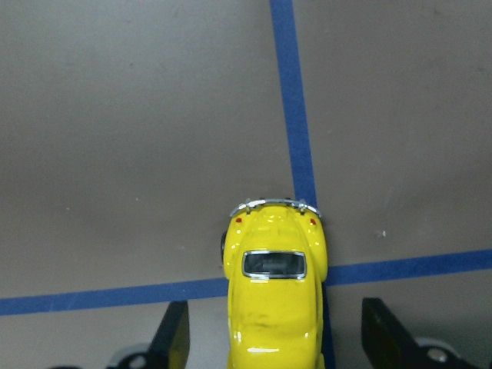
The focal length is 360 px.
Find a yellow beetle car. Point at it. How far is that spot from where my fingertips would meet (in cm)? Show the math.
Where the fingertips would meet: at (274, 314), depth ~ 16.0 cm
Yellow beetle car: at (274, 244), depth ~ 15.5 cm
Ahead = object depth - fingertip depth = 15.5 - 16.0 = -0.5 cm
Right of the fingertips ~ 0.0 cm
Down from the fingertips ~ -3.2 cm
Distance = sqrt(ahead**2 + right**2 + down**2) = sqrt((-0.5)**2 + 0.0**2 + (-3.2)**2) = 3.2 cm
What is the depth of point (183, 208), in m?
0.184
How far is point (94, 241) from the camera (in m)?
0.191
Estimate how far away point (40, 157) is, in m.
0.187
